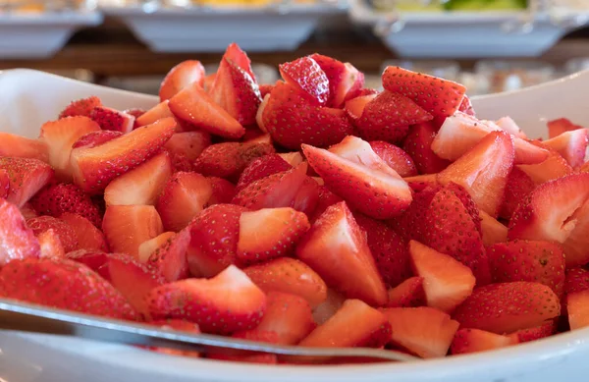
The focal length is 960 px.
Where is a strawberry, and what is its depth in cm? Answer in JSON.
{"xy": [211, 301], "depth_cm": 26.9}
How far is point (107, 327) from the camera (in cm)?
24.7
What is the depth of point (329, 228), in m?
0.300
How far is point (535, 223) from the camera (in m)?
0.328
